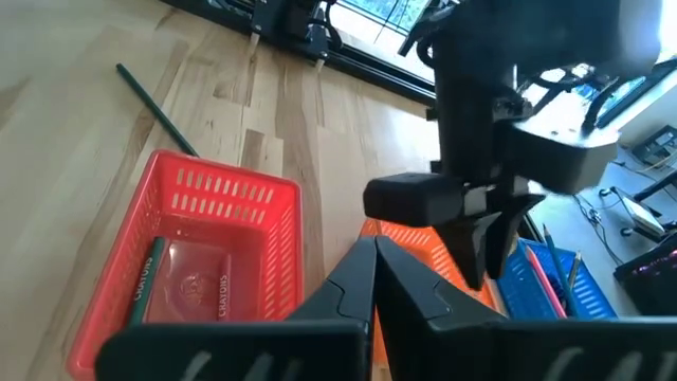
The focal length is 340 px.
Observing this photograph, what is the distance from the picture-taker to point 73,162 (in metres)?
0.270

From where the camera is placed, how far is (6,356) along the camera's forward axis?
184 millimetres

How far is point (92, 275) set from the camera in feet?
0.740

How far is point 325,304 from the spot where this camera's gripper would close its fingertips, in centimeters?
4.9

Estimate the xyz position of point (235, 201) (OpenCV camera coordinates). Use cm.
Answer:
(-9.2, 0.9, 28.4)

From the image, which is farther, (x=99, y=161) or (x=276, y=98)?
(x=276, y=98)

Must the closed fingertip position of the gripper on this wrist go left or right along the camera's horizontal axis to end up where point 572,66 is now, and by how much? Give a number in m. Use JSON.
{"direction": "right", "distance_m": 0.132}

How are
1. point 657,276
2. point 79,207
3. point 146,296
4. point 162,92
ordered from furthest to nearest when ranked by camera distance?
point 657,276
point 162,92
point 79,207
point 146,296

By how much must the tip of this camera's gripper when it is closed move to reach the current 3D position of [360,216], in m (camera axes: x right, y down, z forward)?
(0.006, 0.010, 0.272)

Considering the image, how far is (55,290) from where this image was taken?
21.2 cm

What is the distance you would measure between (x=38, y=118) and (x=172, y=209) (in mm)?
138

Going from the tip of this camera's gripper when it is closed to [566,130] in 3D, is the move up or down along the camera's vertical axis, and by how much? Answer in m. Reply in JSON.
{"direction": "up", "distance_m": 0.060}

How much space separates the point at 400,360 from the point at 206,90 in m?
0.400

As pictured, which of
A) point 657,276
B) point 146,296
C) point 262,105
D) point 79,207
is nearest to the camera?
point 146,296

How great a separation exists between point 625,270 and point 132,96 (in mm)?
3042

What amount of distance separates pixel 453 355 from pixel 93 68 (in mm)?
426

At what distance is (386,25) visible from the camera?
298.0 cm

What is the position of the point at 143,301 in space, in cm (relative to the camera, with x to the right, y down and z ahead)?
(-13.4, 7.3, 22.5)

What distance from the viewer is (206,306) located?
0.244 metres

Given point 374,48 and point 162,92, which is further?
point 374,48

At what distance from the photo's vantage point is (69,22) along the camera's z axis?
36.9cm

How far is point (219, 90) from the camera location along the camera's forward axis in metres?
0.410

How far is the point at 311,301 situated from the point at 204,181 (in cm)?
23.0

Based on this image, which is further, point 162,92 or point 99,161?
point 162,92

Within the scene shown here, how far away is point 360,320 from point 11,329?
240 millimetres

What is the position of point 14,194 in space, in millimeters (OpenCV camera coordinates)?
(-231, 2, 236)

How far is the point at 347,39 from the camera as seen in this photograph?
64.4cm
